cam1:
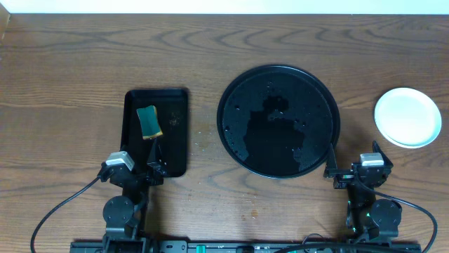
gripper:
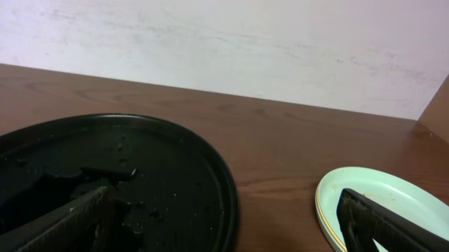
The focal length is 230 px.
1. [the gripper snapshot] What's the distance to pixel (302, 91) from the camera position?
0.605 m.
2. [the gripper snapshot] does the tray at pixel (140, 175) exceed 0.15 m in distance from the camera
Yes.
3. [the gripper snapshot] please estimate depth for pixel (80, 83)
0.551 m.
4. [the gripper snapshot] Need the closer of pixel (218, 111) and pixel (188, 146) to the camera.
Pixel (188, 146).
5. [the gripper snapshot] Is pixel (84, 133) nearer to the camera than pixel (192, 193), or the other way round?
Pixel (192, 193).
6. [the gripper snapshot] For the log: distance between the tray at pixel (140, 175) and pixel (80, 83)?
0.370 m.
